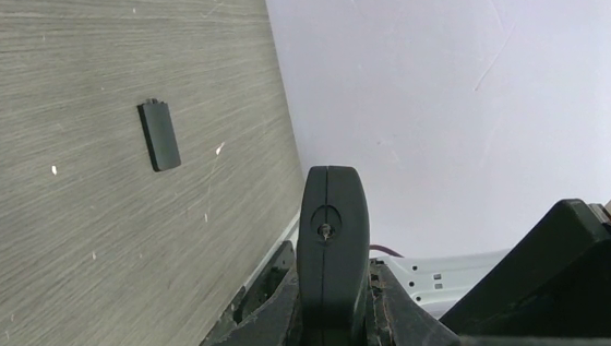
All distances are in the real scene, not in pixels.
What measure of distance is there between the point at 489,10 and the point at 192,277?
1.950 ft

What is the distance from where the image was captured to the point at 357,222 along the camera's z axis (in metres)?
0.090

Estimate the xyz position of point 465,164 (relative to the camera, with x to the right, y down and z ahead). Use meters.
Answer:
(0.278, -0.015, 0.796)

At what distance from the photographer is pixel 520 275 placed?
17.4 centimetres

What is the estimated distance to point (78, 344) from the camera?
11.85 inches

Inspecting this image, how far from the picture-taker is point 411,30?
0.759 metres

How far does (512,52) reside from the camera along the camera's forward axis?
2.400 ft

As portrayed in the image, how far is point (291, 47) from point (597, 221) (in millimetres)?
693

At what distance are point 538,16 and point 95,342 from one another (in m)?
0.725

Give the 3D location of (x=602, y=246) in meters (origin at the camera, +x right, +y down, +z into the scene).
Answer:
(0.107, 0.026, 0.158)

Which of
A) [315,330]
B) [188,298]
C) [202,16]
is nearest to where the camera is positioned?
[315,330]

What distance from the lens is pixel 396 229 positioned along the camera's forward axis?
857 mm

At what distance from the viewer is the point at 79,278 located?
1.024 ft

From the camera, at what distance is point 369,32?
774 millimetres

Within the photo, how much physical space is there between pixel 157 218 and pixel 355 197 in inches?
13.36

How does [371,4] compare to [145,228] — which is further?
[371,4]

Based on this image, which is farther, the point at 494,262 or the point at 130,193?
the point at 494,262

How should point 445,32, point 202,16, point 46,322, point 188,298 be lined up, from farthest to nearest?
1. point 445,32
2. point 202,16
3. point 188,298
4. point 46,322

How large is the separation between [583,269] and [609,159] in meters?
0.703

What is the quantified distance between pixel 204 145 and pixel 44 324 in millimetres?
254

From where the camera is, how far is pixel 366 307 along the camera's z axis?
0.099 metres

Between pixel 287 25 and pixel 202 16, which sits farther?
pixel 287 25

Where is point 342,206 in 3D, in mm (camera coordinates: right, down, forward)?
(7, 7, 92)
